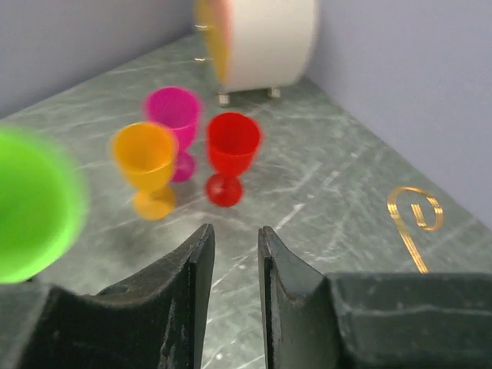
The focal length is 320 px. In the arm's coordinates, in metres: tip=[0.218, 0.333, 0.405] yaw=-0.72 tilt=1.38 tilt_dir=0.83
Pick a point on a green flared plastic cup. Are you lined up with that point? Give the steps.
Green flared plastic cup: at (37, 214)
Spot straight below the gripper: (213, 322)
Error right in the image: about -0.118 m
Error up in the image: about 0.021 m
Image right, in the arm's axes = (cos(yaw), sin(yaw)) = (cos(-0.72), sin(-0.72)) = (0.752, -0.659)
Image up, in the arm's axes = (-sin(yaw), cos(yaw)) = (0.659, 0.752)
Move = error right * image right + error up * image up = -0.118 * (0.752, -0.659) + 0.021 * (0.659, 0.752) = (-0.075, 0.094) m
New position = tip + move = (0.218, 0.333) + (-0.075, 0.094) = (0.143, 0.427) m
Distance to move = sqrt((-0.075)^2 + 0.094^2) = 0.120 m
Lined up (within 0.02 m)? 0.120 >= 0.02, so no
